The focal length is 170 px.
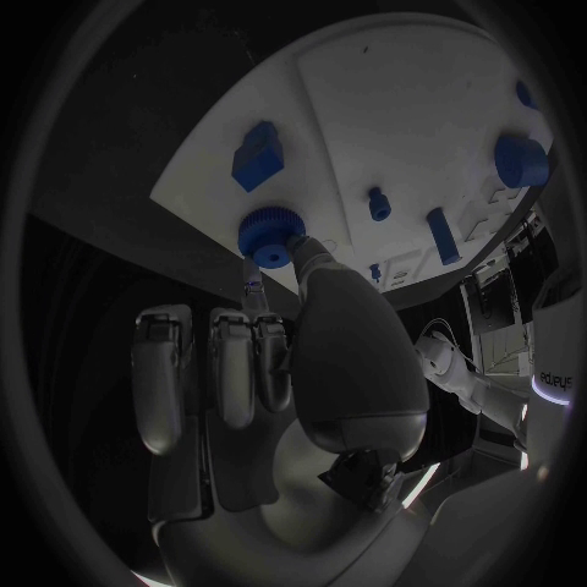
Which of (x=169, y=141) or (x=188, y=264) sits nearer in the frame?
(x=169, y=141)

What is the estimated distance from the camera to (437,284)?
0.360m

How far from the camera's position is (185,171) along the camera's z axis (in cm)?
7.9

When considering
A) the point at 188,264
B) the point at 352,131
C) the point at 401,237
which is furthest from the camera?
the point at 188,264

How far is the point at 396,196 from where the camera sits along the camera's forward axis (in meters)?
0.094

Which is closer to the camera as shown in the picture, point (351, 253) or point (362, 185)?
point (362, 185)

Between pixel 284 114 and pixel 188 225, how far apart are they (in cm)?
11.0

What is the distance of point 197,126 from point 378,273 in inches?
9.46

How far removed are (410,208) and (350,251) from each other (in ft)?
0.281

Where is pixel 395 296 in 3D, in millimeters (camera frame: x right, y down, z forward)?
(303, 8, 412)

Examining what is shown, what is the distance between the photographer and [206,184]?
9.0 centimetres

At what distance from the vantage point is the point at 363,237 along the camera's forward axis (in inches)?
5.41

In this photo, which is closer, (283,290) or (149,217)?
(149,217)

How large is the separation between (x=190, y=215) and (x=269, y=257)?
71mm

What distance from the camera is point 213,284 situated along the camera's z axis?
9.26 inches

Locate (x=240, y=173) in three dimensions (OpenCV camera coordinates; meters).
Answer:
(-0.022, -0.043, 0.063)

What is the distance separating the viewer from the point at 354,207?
0.104 meters

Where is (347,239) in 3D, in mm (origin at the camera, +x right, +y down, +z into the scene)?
(61, -45, 162)

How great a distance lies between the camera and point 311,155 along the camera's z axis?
0.275ft

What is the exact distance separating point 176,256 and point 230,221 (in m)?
0.089

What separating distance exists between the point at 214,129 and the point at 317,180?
0.068m

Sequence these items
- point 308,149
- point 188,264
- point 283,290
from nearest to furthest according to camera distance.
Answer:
point 308,149 < point 188,264 < point 283,290

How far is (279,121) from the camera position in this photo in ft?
0.215
